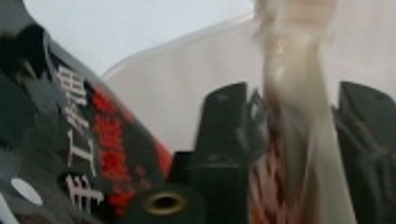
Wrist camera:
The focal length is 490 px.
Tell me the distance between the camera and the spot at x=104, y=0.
It's roughly 33.5 centimetres from the lens.
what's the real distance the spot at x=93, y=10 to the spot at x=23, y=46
It's about 20.7 centimetres.
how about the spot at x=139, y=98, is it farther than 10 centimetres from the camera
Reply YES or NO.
YES
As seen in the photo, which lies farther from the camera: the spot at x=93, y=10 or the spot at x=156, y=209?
Looks like the spot at x=93, y=10.
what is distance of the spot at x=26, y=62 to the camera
The camera is 13.1 centimetres from the spot at x=26, y=62.
